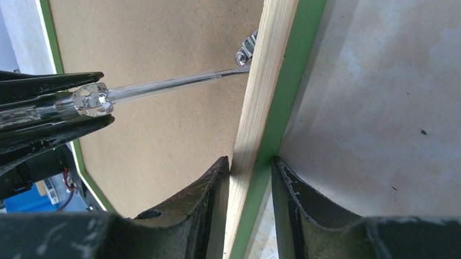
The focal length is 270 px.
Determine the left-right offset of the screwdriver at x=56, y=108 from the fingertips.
7.3 centimeters to the left
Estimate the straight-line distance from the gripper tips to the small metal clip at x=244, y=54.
5.8 centimeters
